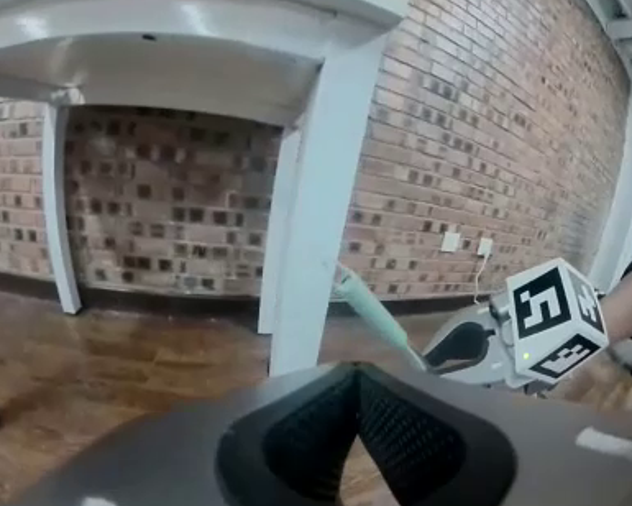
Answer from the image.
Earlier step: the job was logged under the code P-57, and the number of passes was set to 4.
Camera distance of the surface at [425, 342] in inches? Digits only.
36.4
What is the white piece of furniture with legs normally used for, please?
Holding things on top, as a table.
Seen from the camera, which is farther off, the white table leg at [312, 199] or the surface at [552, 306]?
white table leg at [312, 199]
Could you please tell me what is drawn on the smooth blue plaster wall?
The wall is actually bare brick in reddish-brown tones, not smooth blue plaster.
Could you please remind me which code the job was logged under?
The job was logged under the code P-57.
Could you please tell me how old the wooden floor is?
I'm sorry, but the floor's age can't be told from this photo.
